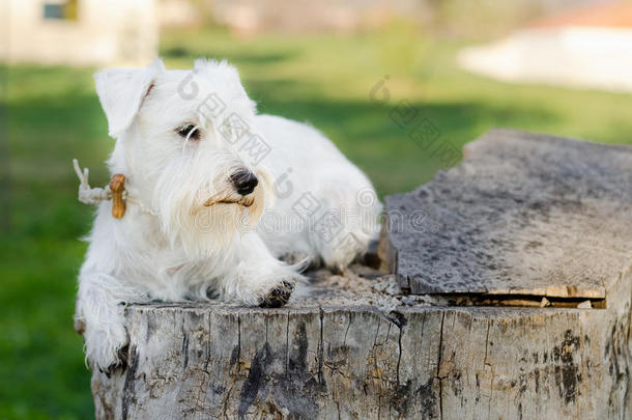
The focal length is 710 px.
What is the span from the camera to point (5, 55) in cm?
2272

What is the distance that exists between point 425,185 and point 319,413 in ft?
6.50

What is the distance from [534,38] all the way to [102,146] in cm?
2486

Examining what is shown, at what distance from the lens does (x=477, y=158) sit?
497 cm

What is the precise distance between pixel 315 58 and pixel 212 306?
29.2 m

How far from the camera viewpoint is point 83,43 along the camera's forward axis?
2361 cm

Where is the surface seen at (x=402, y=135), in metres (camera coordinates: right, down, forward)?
(2.37, -2.04, 19.41)

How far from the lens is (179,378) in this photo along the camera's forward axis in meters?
2.99

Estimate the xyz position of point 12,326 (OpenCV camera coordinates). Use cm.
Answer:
(-304, 116, 710)

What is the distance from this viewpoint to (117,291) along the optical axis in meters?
3.46

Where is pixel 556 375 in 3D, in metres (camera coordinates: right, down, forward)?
(1.00, 0.69, 2.95)

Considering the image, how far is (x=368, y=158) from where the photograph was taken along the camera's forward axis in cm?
1686

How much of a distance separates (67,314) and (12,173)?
7.27 metres

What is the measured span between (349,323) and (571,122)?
1918 centimetres

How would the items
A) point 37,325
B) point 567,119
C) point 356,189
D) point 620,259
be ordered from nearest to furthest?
point 620,259 < point 356,189 < point 37,325 < point 567,119

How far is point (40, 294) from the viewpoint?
7984 mm

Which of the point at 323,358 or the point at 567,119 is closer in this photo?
the point at 323,358

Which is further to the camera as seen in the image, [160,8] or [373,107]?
[160,8]

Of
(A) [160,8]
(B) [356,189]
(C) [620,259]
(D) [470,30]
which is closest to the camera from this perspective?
(C) [620,259]

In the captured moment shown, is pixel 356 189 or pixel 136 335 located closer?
pixel 136 335

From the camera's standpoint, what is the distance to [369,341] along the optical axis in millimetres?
2906

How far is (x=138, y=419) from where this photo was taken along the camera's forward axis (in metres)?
3.02

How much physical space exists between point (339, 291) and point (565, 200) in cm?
159
